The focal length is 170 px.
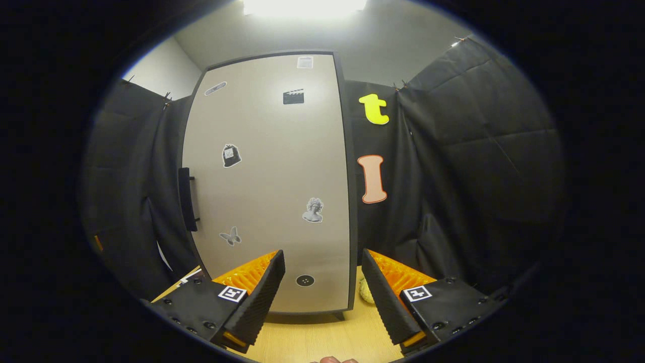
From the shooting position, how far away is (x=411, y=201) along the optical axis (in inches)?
33.80

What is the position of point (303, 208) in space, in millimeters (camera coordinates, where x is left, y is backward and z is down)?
(39, -299, 50)

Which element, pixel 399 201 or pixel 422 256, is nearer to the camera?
pixel 422 256

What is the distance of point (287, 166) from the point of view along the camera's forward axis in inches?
11.50

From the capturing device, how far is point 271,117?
28.3 cm

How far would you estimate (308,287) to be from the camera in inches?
12.22

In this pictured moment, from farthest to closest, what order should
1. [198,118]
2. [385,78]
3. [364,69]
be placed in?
[364,69]
[385,78]
[198,118]

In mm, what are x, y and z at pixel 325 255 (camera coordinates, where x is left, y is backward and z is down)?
(-5, -310, 168)

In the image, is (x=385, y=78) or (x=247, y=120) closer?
(x=247, y=120)

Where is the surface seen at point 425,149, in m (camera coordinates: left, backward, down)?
(-0.492, -0.648, -0.192)

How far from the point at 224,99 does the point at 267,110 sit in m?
0.124

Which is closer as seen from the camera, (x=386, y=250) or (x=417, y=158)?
(x=417, y=158)

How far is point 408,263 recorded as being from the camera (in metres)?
0.818

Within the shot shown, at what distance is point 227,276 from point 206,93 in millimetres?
441

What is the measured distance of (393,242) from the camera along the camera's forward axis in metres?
0.976

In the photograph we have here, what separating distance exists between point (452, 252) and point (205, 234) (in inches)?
38.71

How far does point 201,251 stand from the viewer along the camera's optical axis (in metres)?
0.273

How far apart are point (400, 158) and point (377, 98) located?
587mm

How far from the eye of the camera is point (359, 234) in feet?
3.536

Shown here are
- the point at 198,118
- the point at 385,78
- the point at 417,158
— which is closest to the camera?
the point at 198,118

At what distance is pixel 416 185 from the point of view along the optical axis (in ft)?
2.605

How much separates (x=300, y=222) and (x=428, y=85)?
2.745 feet

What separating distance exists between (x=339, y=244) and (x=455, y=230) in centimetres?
59.1
